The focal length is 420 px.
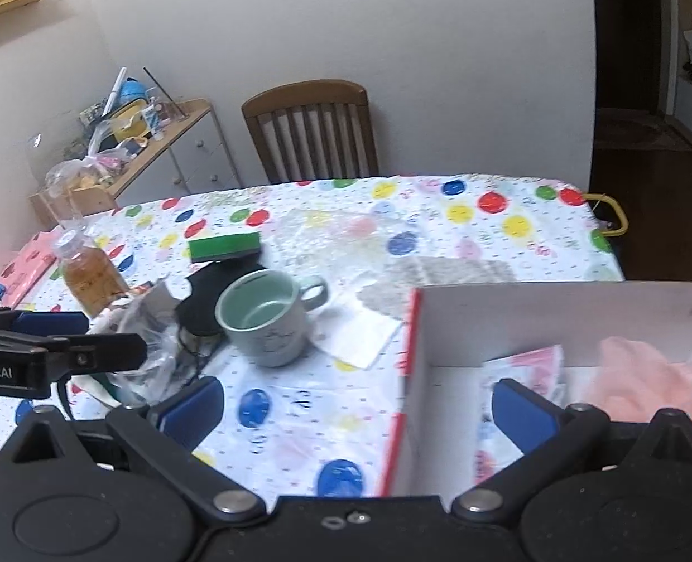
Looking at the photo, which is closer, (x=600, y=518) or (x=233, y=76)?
(x=600, y=518)

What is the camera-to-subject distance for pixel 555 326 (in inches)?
12.33

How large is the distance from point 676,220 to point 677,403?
1818 mm

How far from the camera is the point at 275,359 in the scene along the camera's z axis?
0.409m

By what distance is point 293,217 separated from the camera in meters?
0.599

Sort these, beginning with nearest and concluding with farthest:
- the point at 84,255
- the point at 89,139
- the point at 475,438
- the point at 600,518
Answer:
the point at 600,518, the point at 475,438, the point at 84,255, the point at 89,139

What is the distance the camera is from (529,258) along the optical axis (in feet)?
1.514

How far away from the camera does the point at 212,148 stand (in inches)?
52.02

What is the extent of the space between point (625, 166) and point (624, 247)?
2.383ft

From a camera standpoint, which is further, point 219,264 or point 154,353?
point 219,264

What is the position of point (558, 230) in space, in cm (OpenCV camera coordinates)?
(27.3, -6.6, 48.5)

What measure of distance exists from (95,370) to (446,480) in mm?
262

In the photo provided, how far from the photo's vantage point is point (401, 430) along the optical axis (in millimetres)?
239

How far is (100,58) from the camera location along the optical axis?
3.708ft

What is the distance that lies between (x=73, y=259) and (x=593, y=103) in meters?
1.360

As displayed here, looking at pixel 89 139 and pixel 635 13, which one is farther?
pixel 635 13

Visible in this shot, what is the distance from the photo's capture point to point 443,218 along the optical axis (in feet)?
1.816

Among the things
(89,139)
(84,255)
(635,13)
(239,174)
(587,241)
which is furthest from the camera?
(635,13)

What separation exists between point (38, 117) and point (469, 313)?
1.297m

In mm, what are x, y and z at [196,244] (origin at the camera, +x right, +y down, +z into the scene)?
(-189, -46, 501)

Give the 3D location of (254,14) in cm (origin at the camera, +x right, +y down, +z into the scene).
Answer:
(-28.7, -81.5, 106.0)

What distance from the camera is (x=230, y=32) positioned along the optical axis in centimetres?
110.8

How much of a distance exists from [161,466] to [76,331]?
0.782 feet
